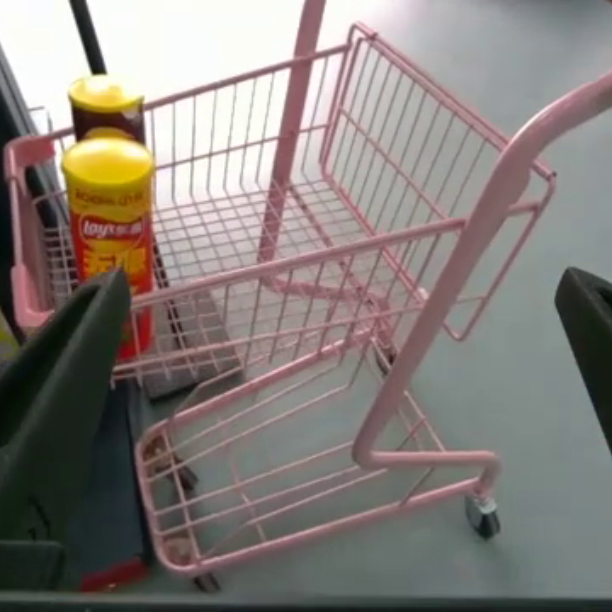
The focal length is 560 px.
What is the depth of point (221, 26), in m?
2.574
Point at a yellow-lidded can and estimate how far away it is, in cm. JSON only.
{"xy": [107, 107], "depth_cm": 50.6}
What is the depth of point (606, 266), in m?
1.537
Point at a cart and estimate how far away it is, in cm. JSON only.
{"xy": [311, 424], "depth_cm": 118.7}
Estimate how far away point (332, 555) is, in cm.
101.5
